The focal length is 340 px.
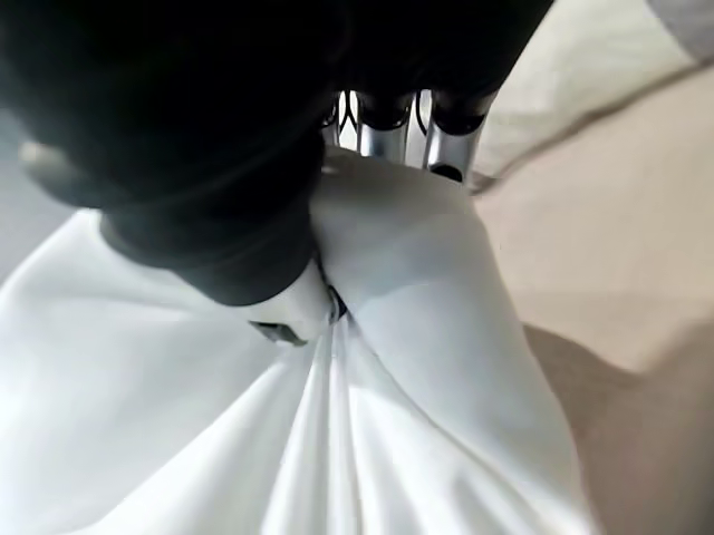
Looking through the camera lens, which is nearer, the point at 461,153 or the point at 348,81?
the point at 348,81

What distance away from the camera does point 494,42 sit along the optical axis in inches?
2.59

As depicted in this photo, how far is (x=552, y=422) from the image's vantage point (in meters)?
0.10

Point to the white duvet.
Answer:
(368, 369)

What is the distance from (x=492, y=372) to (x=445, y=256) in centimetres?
3.5

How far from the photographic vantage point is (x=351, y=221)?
0.10 meters

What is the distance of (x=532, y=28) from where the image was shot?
6.4 centimetres

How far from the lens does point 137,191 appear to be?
55 millimetres

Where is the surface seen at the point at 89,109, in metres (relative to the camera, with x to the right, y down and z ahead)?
(-0.035, -0.023, 0.045)

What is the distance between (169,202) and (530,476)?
11.4 cm

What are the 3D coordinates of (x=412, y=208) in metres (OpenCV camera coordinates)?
(0.018, -0.020, 0.096)

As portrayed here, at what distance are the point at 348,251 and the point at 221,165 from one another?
1.98 inches

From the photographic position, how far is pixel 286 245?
0.263 feet

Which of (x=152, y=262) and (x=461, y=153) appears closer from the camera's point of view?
(x=152, y=262)

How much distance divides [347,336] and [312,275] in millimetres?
32

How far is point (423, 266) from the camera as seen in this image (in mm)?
95

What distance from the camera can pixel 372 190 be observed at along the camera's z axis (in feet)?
0.31
